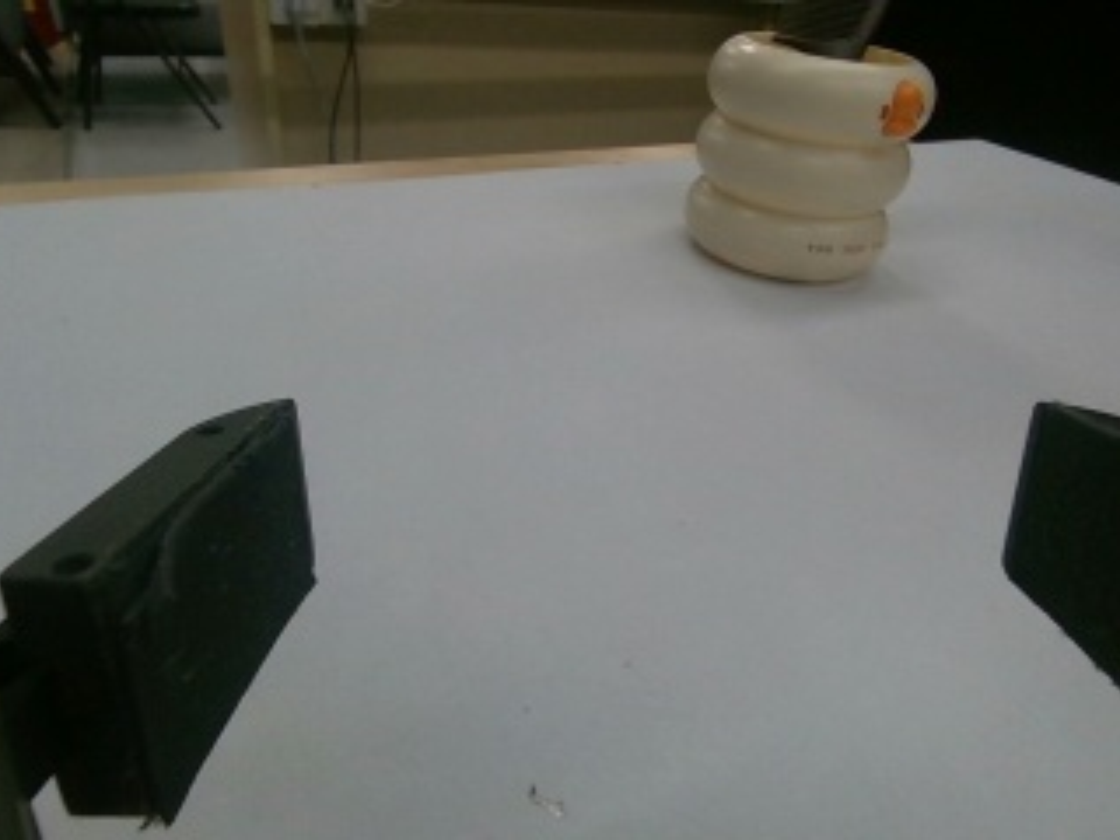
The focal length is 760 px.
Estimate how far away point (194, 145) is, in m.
2.67
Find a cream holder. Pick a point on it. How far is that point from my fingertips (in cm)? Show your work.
Where the fingertips would meet: pixel (642, 470), depth ~ 11.4 cm
Cream holder: pixel (817, 117), depth ~ 32.3 cm
Ahead = object depth - fingertip depth = 32.3 - 11.4 = 20.9 cm
Right of the fingertips ~ 9.3 cm
Down from the fingertips ~ -13.7 cm
Straight-line distance = sqrt(ahead**2 + right**2 + down**2) = sqrt(20.9**2 + 9.3**2 + (-13.7)**2) = 26.7 cm
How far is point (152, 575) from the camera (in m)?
0.07
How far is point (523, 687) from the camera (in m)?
0.17
